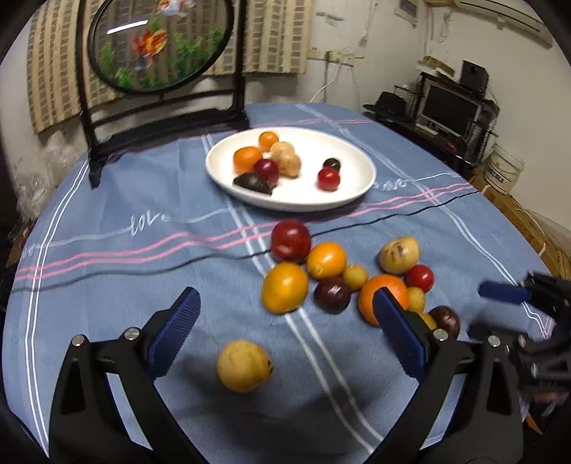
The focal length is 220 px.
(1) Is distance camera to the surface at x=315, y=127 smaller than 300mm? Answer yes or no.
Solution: no
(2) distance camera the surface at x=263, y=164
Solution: 27.3cm
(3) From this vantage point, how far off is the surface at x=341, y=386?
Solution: 12.9cm
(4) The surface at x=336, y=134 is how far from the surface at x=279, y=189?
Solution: 26.4cm
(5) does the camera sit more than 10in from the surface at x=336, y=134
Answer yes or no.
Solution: yes
